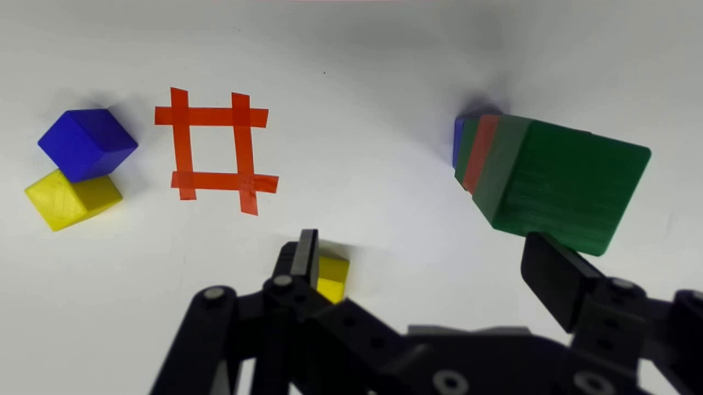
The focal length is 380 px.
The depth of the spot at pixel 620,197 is 6 in.
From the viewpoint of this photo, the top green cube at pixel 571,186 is 6 in away.
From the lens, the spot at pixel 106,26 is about 14 in away.
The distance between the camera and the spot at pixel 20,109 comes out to 16 in.
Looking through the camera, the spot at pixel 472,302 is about 15 in away.
